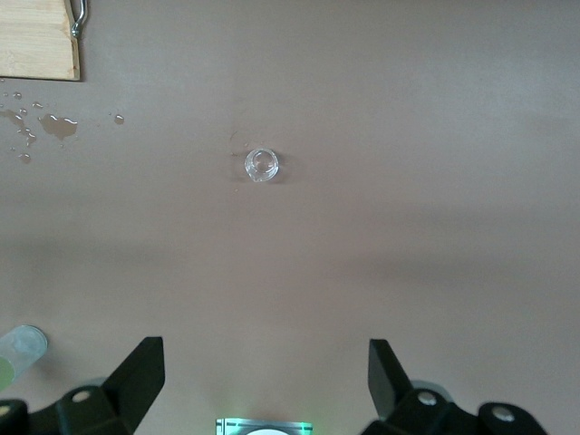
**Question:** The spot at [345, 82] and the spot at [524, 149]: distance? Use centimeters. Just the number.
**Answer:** 31.5

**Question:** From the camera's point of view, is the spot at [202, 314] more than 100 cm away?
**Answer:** No

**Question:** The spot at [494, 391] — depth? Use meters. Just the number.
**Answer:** 0.693

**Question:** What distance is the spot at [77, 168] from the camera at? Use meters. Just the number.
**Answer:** 0.580

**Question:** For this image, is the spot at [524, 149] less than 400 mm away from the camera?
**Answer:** No

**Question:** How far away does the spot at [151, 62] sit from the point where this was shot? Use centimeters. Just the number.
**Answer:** 53.9

